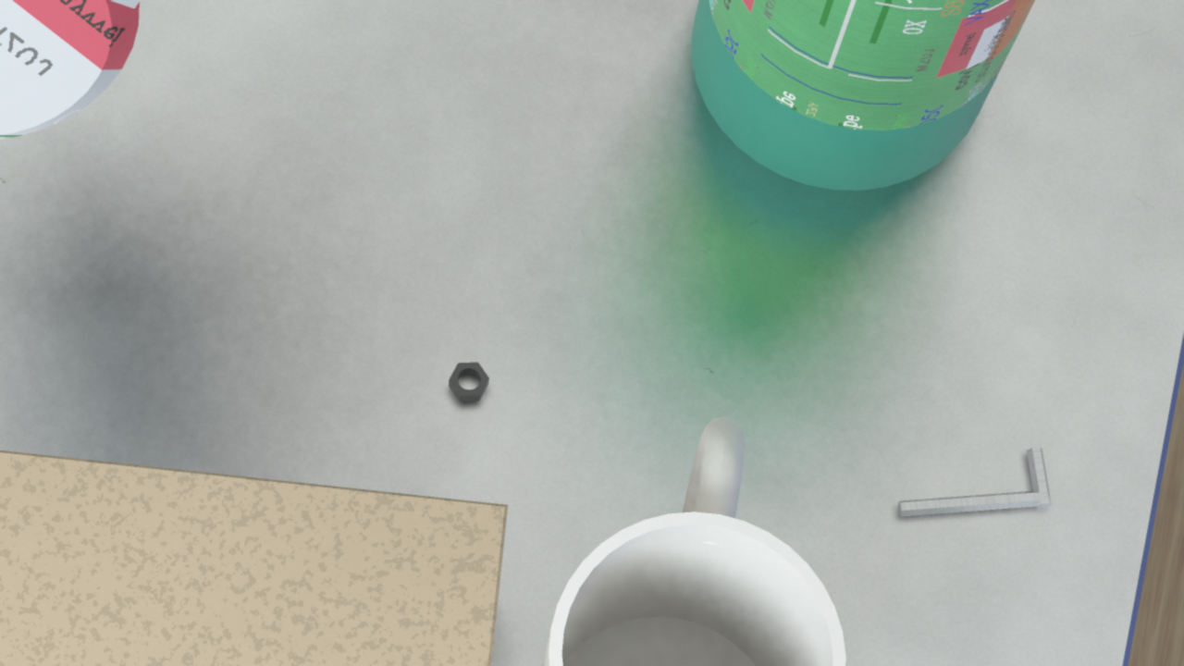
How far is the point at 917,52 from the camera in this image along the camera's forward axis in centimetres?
65.5

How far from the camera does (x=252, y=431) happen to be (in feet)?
2.283

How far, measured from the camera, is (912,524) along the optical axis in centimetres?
70.1

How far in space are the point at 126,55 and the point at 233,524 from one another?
13.5 cm

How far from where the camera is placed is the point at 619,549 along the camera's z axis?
0.603m

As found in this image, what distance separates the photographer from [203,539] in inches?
23.71

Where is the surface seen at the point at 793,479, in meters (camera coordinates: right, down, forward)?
(0.055, 0.040, 0.703)

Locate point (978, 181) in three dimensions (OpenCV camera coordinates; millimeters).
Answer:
(111, -44, 740)

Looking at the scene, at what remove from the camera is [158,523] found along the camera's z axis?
1.978 feet

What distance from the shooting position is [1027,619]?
2.275 ft

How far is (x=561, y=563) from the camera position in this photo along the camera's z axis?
0.689 meters

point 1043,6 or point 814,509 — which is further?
point 1043,6

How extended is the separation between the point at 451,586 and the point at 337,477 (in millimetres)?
99

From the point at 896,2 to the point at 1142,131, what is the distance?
148 millimetres

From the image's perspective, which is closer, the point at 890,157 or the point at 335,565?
the point at 335,565

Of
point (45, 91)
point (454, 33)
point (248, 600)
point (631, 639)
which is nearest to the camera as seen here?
point (45, 91)

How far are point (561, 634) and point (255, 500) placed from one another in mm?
80
